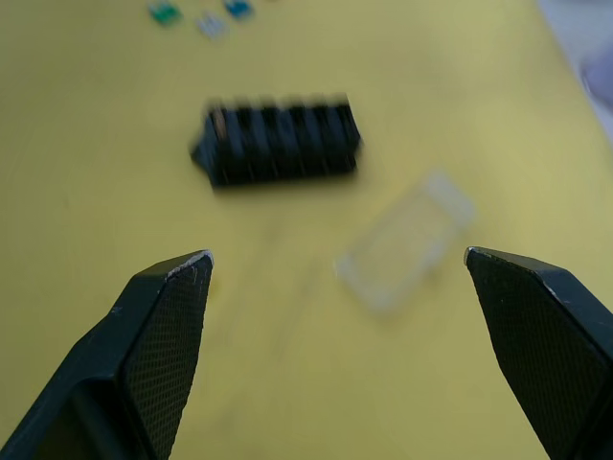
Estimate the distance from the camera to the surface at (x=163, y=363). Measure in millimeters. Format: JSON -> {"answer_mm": 68}
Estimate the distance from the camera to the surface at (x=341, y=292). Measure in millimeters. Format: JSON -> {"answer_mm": 201}
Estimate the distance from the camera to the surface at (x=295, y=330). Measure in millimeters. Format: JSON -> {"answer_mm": 187}
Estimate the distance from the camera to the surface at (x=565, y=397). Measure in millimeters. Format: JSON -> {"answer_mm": 64}
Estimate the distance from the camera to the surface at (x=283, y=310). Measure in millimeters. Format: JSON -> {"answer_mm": 191}
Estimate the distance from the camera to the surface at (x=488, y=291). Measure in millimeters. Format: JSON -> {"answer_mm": 93}
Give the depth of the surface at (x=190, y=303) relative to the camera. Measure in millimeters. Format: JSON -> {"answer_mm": 86}
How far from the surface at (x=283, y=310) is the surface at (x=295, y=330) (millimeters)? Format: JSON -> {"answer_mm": 12}
